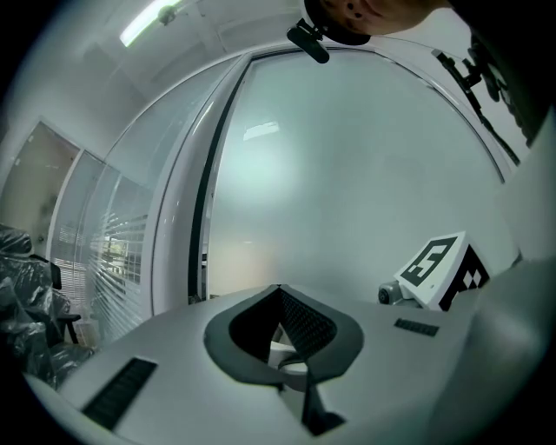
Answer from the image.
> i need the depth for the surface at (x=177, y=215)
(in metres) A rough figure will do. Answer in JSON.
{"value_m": 0.16}
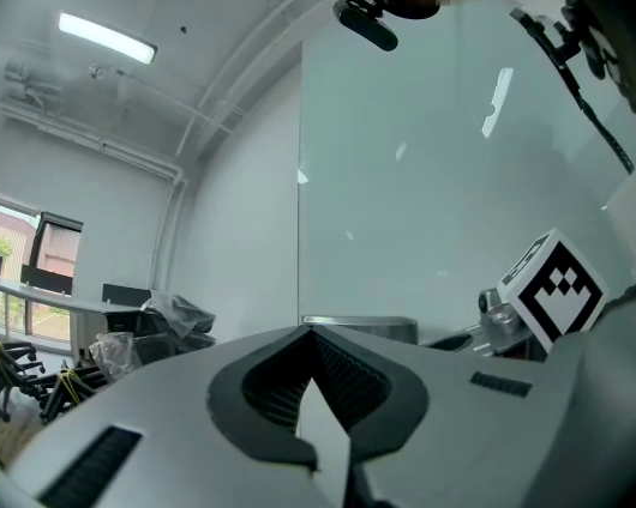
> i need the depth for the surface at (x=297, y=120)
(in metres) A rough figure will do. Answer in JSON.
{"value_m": 1.15}
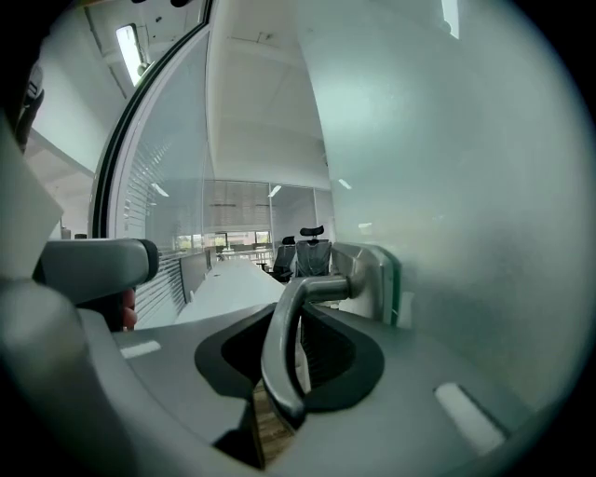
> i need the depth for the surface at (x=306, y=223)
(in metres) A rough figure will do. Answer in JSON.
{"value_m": 3.60}
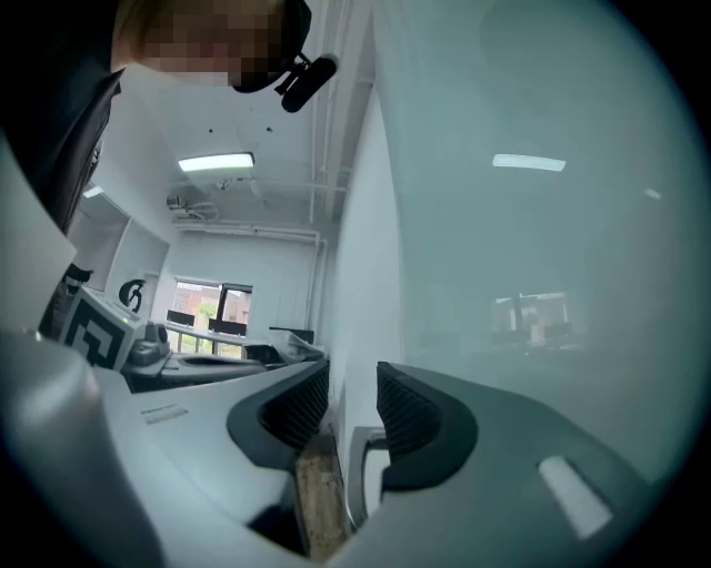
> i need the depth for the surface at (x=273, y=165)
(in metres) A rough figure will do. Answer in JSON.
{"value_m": 2.46}
